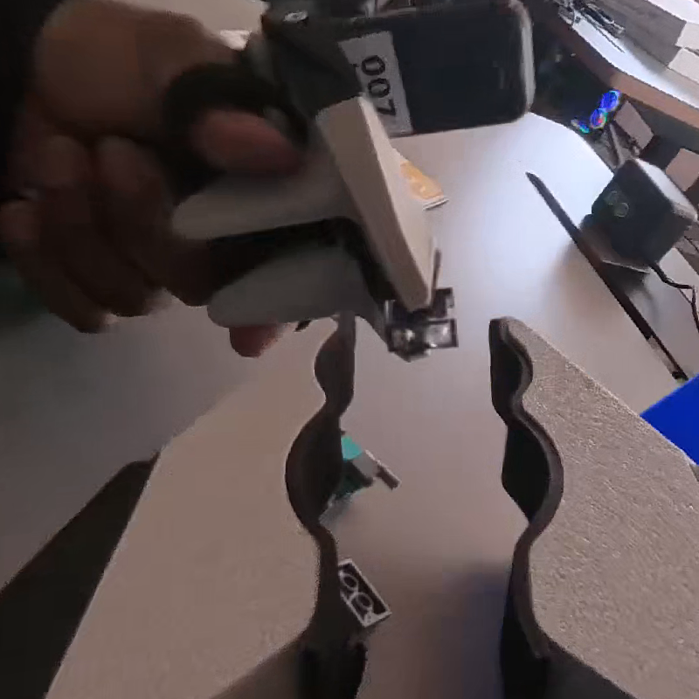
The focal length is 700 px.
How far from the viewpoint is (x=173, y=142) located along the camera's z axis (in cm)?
21.7

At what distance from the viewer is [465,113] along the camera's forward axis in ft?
0.931

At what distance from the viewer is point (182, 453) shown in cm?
9.9

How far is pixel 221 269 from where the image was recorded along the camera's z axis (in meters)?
0.228

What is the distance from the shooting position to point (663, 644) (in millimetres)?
67

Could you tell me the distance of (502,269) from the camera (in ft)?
1.537

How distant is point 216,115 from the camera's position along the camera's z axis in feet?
0.651

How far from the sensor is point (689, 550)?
0.253ft

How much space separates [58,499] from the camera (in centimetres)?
22.1
